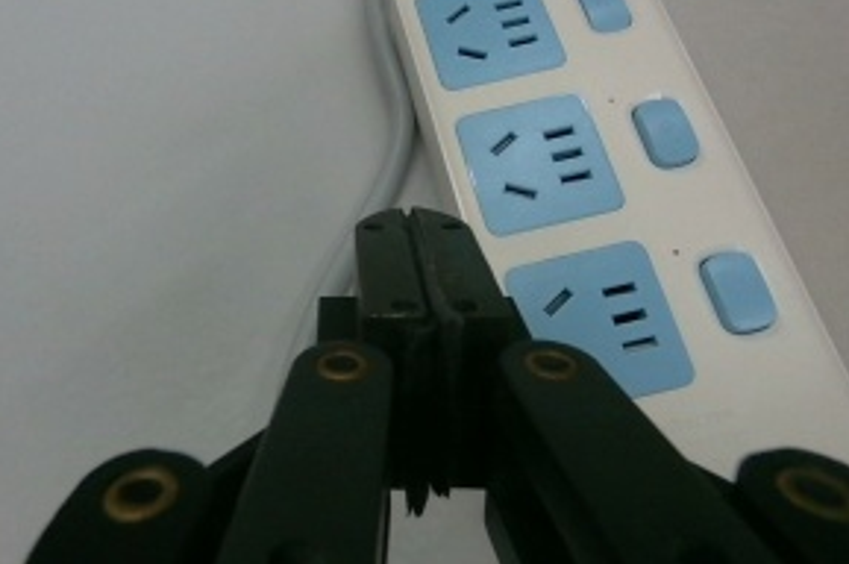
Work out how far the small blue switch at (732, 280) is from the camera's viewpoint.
0.145 metres.
